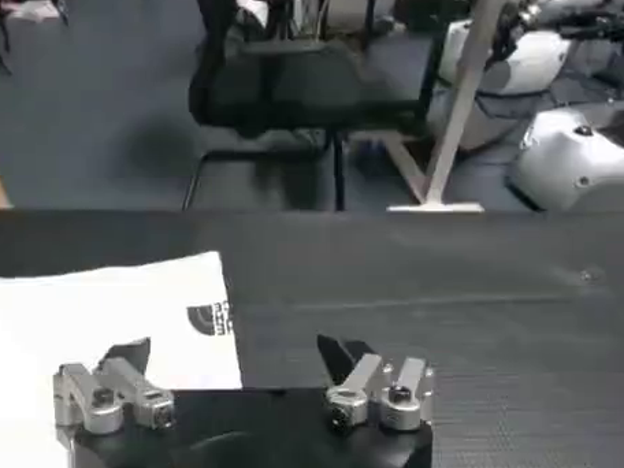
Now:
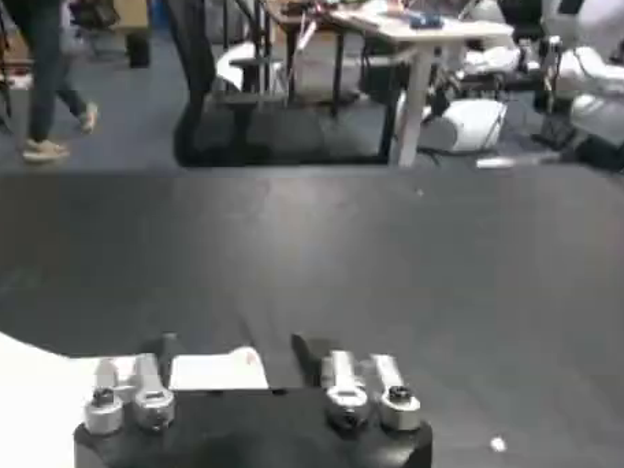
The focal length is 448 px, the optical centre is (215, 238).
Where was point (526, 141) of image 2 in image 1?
[587, 80]
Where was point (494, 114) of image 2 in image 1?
[557, 50]
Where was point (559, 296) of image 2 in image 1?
out of view
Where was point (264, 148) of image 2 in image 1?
[296, 104]
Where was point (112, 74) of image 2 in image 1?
[119, 1]
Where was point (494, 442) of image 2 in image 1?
out of view
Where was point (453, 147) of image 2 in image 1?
[504, 88]
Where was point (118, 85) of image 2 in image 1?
[125, 16]
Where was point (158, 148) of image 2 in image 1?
[170, 90]
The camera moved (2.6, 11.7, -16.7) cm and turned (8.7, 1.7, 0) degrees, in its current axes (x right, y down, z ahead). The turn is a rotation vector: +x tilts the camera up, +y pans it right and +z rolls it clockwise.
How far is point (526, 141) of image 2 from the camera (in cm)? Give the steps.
In image 1: (587, 80)
Lens distortion: too large to triangulate
Depth: about 257.0 cm
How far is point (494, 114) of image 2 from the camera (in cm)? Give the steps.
In image 1: (557, 50)
Lens distortion: too large to triangulate
Depth: about 232.5 cm
